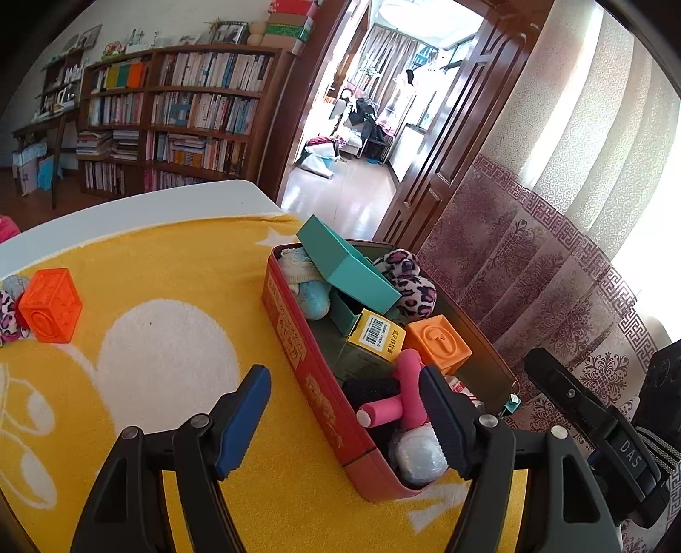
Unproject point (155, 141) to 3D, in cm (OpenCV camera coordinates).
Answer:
(-116.8, -98.4, 107.8)

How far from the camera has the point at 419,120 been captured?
11.374ft

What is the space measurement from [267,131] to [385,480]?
61.72 inches

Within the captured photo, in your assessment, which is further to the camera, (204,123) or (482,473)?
(204,123)

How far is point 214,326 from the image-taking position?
22.8cm

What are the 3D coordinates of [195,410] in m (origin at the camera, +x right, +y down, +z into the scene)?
(-0.116, 0.086, 0.167)

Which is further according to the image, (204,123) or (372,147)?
(372,147)

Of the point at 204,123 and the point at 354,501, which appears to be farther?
the point at 204,123

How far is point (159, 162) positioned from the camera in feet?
3.82

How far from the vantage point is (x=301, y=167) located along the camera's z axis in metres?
2.74

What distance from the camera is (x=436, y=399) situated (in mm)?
91

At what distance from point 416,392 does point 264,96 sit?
4.580 feet

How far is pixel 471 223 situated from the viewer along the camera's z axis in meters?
0.72

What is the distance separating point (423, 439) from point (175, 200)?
490mm

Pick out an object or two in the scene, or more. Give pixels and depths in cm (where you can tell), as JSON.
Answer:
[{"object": "red tin container", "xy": [298, 362], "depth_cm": 21.0}, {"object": "orange cube", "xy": [51, 304]}, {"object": "yellow towel", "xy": [170, 264], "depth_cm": 26.1}, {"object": "teal box", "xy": [349, 268], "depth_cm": 20.3}]

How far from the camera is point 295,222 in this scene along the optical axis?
0.41 m

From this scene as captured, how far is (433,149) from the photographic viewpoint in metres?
1.15

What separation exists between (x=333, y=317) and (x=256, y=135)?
50.63 inches
